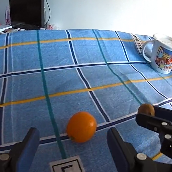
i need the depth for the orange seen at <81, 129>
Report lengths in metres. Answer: Its depth is about 0.154 m.
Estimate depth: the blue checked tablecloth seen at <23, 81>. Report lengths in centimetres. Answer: Roughly 24.9 cm from the viewpoint.
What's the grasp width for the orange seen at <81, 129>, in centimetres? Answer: Maybe 3.5 cm.
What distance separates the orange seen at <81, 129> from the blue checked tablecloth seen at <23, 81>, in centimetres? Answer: About 15.7 cm apart.
